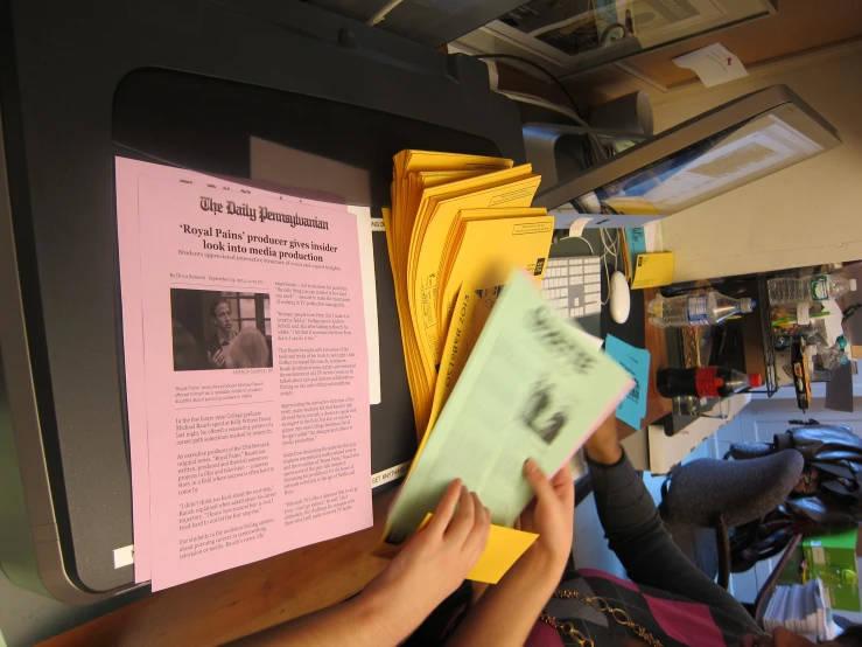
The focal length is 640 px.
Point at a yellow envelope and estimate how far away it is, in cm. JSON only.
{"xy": [401, 244], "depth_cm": 52.9}
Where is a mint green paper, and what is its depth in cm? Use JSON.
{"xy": [512, 410], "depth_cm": 56.2}
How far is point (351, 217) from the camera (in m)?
0.513
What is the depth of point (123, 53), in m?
0.419
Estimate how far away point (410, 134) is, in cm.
55.3
